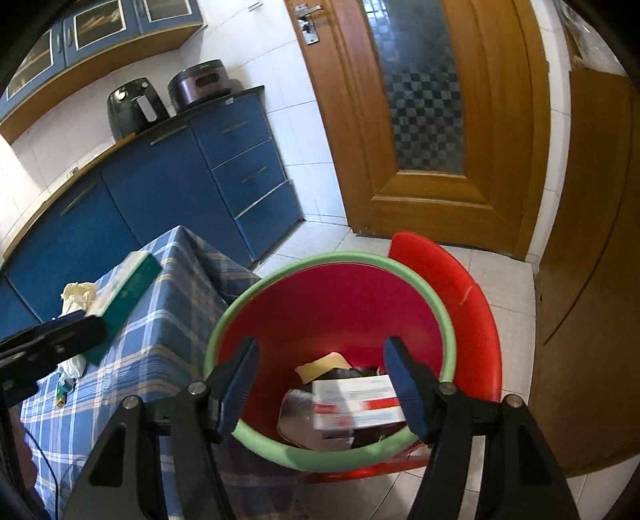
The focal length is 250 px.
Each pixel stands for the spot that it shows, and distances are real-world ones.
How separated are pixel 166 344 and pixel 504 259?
110.0 cm

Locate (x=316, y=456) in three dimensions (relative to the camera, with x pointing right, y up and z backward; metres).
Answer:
(-0.003, -0.120, -0.132)

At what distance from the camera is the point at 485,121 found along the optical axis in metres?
0.524

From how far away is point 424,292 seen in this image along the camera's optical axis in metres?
0.246

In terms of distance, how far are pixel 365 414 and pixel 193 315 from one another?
226 mm

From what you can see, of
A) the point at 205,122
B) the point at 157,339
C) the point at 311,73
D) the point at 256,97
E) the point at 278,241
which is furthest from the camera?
the point at 278,241

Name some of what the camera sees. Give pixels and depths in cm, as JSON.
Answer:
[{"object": "wooden door", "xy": [428, 112], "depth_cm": 60.9}, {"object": "red bin", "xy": [332, 304], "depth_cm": 34.0}]

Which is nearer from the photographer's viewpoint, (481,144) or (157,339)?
(157,339)

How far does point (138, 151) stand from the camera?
55.7cm

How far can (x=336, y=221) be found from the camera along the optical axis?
1.250 m

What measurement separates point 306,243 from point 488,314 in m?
1.054

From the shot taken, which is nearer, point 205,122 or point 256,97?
point 205,122

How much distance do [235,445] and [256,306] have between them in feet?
0.544

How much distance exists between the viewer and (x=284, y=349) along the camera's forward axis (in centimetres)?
34.8

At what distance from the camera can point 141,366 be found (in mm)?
168

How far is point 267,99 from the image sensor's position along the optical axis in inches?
34.74

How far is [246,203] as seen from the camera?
1.013 meters

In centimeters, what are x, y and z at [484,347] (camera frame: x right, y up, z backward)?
(14.9, -6.3, -18.0)
